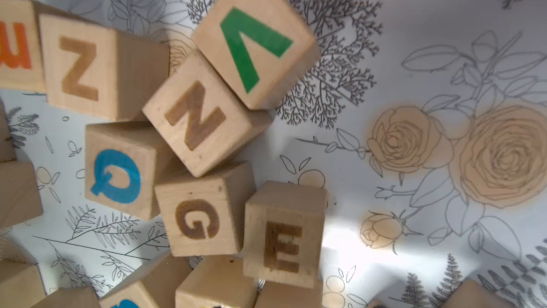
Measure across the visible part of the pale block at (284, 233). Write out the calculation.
Physical span ≈ 2.9 cm
Edge pixels: (245, 229), (321, 238)
Apparent span = √((321 − 245)² + (238 − 229)²) = 77 px
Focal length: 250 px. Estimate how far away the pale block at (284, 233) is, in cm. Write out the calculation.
Distance = focal length × physical span / apparent span = 250 × 2.9 / 77 = 9.4 cm
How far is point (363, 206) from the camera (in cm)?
11.4
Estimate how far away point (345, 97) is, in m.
0.104
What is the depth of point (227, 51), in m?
0.078
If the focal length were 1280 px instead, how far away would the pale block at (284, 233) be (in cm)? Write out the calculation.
Distance = focal length × physical span / apparent span = 1280 × 2.9 / 77 = 48.2 cm
